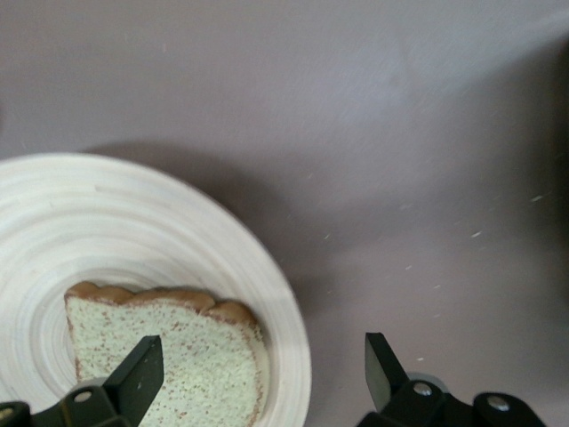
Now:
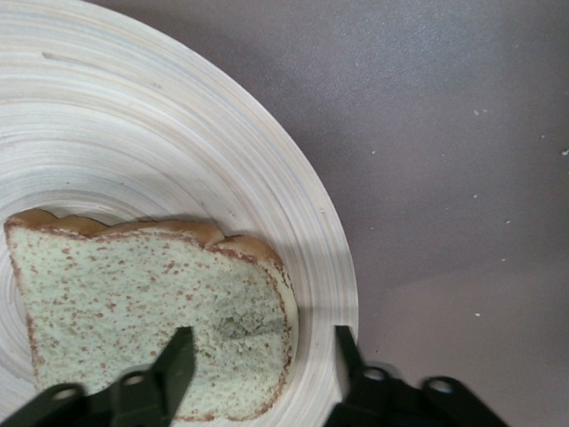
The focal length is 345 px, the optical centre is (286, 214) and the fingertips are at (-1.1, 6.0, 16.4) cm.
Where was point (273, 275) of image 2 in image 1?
[247, 333]
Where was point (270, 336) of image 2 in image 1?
[246, 376]
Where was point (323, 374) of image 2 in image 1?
[288, 406]
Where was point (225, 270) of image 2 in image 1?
[213, 329]
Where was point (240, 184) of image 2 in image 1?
[224, 267]
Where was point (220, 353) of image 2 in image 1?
[212, 388]
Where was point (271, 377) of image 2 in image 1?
[248, 408]
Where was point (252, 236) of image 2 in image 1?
[234, 301]
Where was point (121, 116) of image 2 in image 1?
[143, 223]
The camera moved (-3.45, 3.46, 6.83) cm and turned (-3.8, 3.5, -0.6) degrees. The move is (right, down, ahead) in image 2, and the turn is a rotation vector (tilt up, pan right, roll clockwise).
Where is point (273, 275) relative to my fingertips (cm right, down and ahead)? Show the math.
In image 1: (247, 333)
Lens distortion: small
With the camera's turn undone = (247, 333) rotated by (3.8, -3.5, 0.6) degrees = (225, 308)
Shift in x = 225 - 273 = -48 px
Pixels from centre = 225 - 286 = -61 px
Depth = (focal length * move right - pixels from centre * move ahead) / shift = (345 * (-3.45) - (-61) * 6.83) / (-48) = (-1190.25 - (-416.63)) / (-48) = -773.62 / (-48) = 16.1 cm
Right of the camera = (x - centre x) * depth / focal length = (273 - 286) * 16.1 / 345 = -0.6 cm
Down from the camera = (y - centre y) * depth / focal length = (275 - 214) * 16.1 / 345 = 2.8 cm
Offset = (right, down, depth) - fingertips = (-0.6, 2.8, 16.1) - (-1.1, 6.0, 16.4) = (0.5, -3.2, -0.3) cm
Would the fingertips close on that exact spot? no
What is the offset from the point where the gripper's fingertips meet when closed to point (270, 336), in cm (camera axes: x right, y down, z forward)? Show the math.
In image 1: (246, 376)
Lens distortion: small
With the camera's turn undone = (246, 376) rotated by (3.8, -3.5, 0.6) degrees = (224, 350)
Shift in x = 224 - 270 = -46 px
Pixels from centre = 224 - 286 = -62 px
Depth = (focal length * move right - pixels from centre * move ahead) / shift = (345 * (-3.45) - (-62) * 6.83) / (-46) = (-1190.25 - (-423.46)) / (-46) = -766.79 / (-46) = 16.7 cm
Right of the camera = (x - centre x) * depth / focal length = (270 - 286) * 16.7 / 345 = -0.8 cm
Down from the camera = (y - centre y) * depth / focal length = (336 - 214) * 16.7 / 345 = 5.9 cm
Offset = (right, down, depth) - fingertips = (-0.8, 5.9, 16.7) - (-1.1, 6.0, 16.4) = (0.3, -0.1, 0.3) cm
Would the fingertips close on that exact spot? yes
